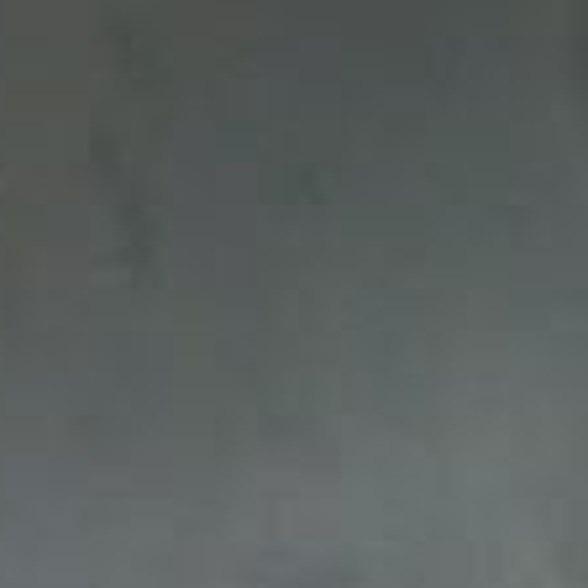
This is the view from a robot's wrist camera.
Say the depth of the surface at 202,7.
14.9 cm.

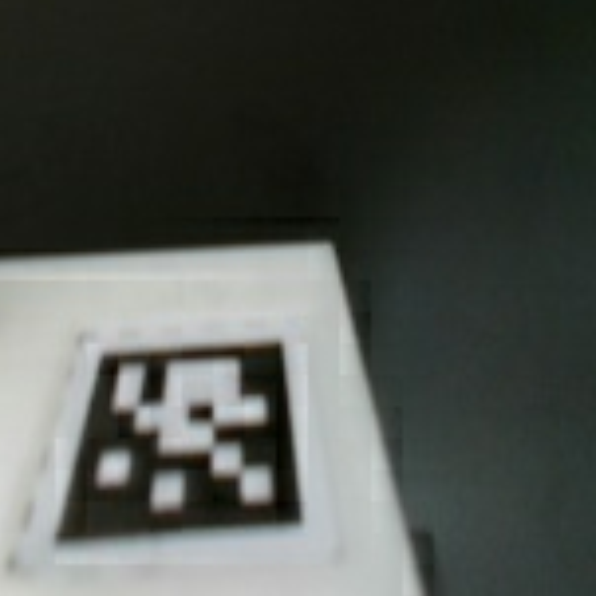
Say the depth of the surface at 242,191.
9.8 cm.

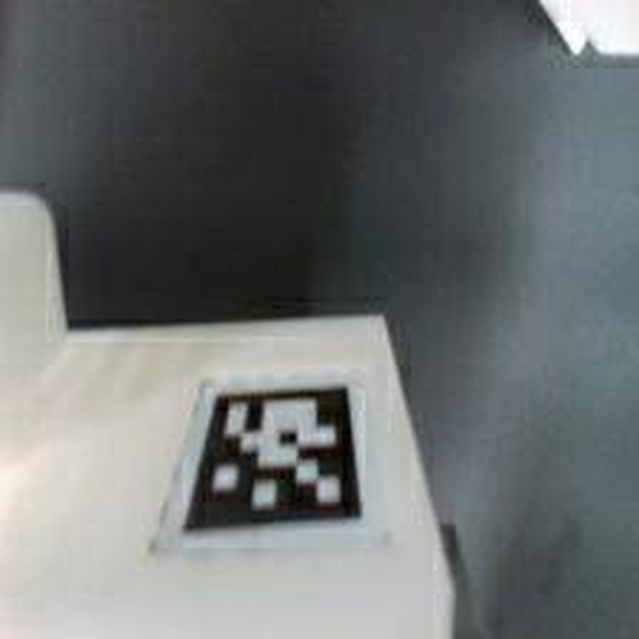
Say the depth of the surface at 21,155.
10.2 cm.

